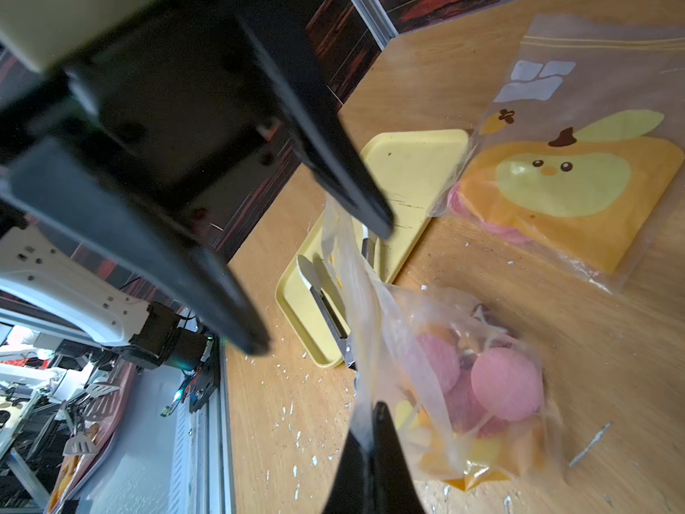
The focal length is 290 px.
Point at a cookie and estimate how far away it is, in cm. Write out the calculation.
Pixel: (504, 386)
Opposite edges: (472, 388), (542, 379)
Span in pixels = √((542 - 472)² + (388 - 379)²) = 71 px
Actual span ≈ 4.2 cm
Depth = focal length · actual span / span in pixels = 290 · 4.2 / 71 = 17.2 cm
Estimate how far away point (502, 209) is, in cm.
23.2
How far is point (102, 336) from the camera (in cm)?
41.5
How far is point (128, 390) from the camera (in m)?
0.735
